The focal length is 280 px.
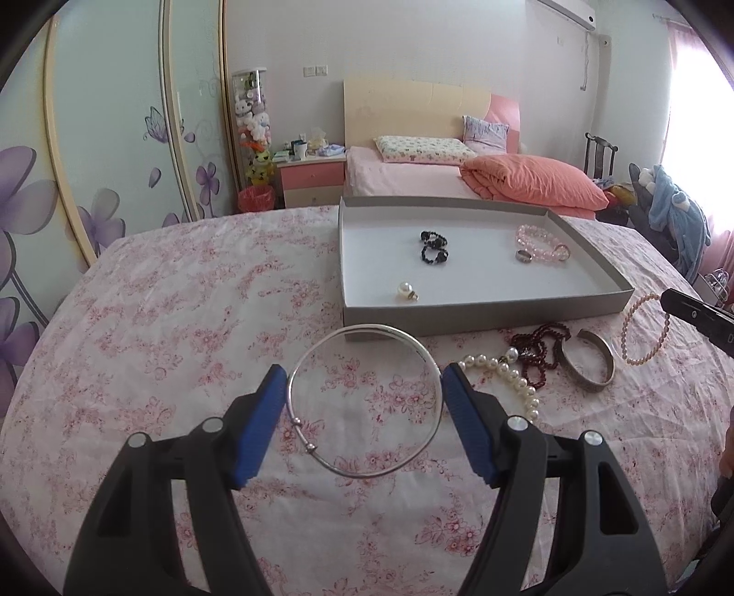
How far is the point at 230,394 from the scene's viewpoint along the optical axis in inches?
6.85

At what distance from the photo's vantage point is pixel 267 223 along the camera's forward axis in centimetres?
36.7

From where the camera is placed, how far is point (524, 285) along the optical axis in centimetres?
26.5

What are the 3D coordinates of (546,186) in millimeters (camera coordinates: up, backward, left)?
(506, -1003, -811)

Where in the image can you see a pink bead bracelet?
(542, 241)

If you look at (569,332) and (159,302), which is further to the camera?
(159,302)

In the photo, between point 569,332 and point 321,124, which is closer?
point 569,332

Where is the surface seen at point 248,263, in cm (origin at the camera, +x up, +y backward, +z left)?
(4.0, -29.3, 13.1)

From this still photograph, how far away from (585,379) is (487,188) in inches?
51.48

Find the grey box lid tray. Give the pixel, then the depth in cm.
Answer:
[482,310], 19.9 cm

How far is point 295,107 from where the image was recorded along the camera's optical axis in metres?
1.701

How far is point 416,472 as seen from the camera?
138 millimetres

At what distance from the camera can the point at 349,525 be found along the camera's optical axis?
11.4 cm

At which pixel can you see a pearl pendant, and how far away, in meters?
(406, 292), 0.253 meters

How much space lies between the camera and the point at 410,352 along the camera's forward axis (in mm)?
205

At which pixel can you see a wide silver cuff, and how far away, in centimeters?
[588,362], 18.8 centimeters

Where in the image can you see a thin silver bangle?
(363,401)

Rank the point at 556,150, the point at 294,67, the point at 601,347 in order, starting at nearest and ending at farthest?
1. the point at 601,347
2. the point at 294,67
3. the point at 556,150

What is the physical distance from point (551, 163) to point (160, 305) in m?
1.597

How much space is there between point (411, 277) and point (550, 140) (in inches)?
114.64

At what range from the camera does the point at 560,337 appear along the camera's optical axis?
8.23 inches

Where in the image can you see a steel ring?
(523, 257)

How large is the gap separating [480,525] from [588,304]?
21.9cm
